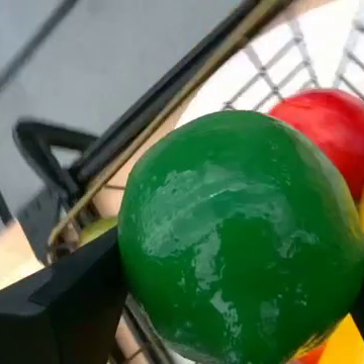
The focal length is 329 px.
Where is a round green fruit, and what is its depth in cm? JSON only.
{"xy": [243, 233], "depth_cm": 6.8}
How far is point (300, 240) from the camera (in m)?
0.069
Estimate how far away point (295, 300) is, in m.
0.069
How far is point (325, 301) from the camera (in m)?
0.071
